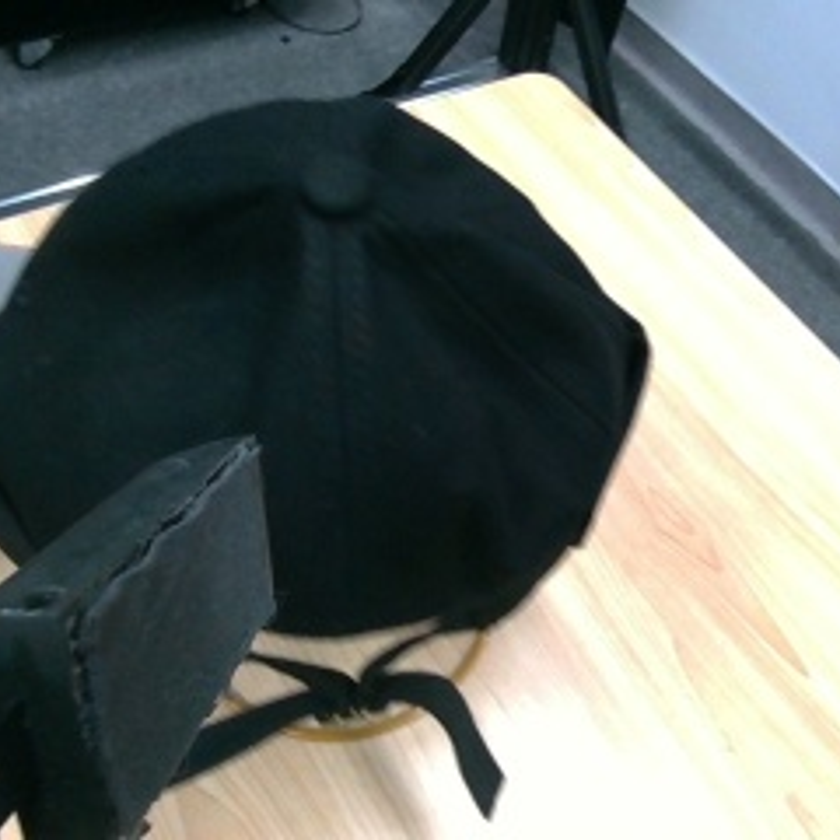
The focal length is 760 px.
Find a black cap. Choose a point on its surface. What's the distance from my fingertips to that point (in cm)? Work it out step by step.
Where the fingertips would meet: pixel (594, 463), depth: about 11.2 cm
Black cap: pixel (302, 288), depth: about 16.5 cm
Ahead = object depth - fingertip depth = 16.5 - 11.2 = 5.3 cm
Right of the fingertips: about -5.9 cm
Down from the fingertips: about -3.5 cm
Total distance = sqrt(ahead^2 + right^2 + down^2) = sqrt(5.3^2 + (-5.9)^2 + (-3.5)^2) = 8.7 cm
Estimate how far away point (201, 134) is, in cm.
19.1
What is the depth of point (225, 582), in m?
0.08
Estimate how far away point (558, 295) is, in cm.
20.0
